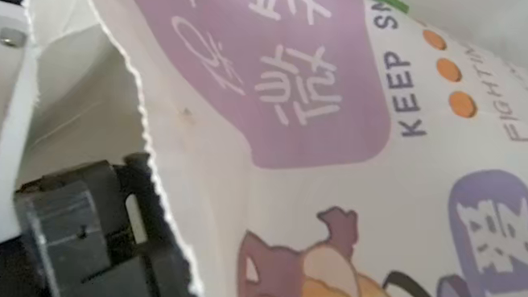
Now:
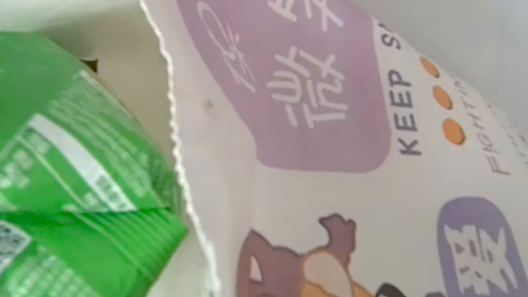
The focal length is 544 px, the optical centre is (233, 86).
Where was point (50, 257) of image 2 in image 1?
moved
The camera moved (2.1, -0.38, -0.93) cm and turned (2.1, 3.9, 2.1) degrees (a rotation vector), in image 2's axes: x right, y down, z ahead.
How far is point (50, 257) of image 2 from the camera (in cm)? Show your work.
In image 1: it moved, so can't triangulate
Depth by eye ~ 11.4 cm
